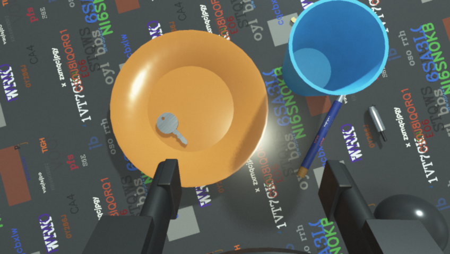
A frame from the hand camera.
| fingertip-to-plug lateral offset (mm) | 162 to the right |
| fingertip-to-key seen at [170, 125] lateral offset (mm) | 82 to the left |
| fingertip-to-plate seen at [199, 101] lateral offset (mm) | 48 to the left |
